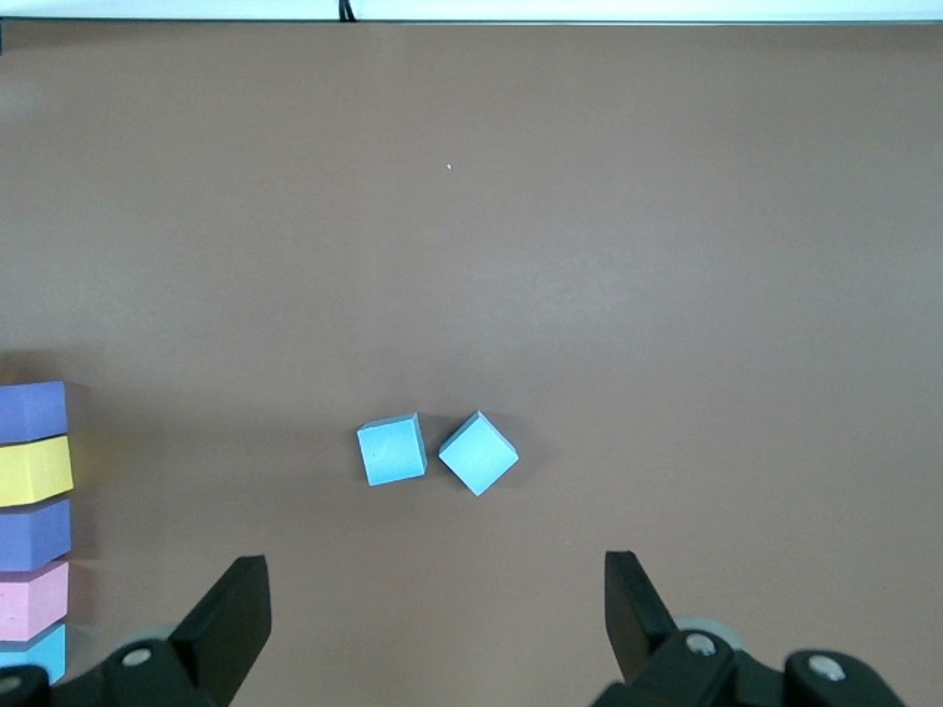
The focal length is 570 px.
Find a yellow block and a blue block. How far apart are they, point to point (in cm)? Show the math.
Yellow block: at (37, 467), depth ≈ 60.3 cm
Blue block: at (476, 452), depth ≈ 60.3 cm
Difference across the image ≈ 46.9 cm
Depth difference = 60.3 - 60.3 = 0.0 cm
Total distance = sqrt(difference across the image^2 + depth difference^2) = sqrt(46.9^2 + 0.0^2) = 46.9 cm
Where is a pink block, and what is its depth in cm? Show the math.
Position in the image: (34, 597)
Opposite edges: (34, 572), (34, 635)
Apparent size = 635 - 572 = 63 px
True size ≈ 6.9 cm
Distance = focal length * true size / apparent size = 570 * 6.9 / 63 = 62.4 cm
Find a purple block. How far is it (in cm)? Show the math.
Position in the image: (34, 530)
Opposite edges: (35, 504), (35, 569)
Apparent size = 569 - 504 = 65 px
True size ≈ 6.7 cm
Distance = focal length * true size / apparent size = 570 * 6.7 / 65 = 58.8 cm
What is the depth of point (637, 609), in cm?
11.9
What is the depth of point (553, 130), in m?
0.639
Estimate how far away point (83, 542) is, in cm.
65.7
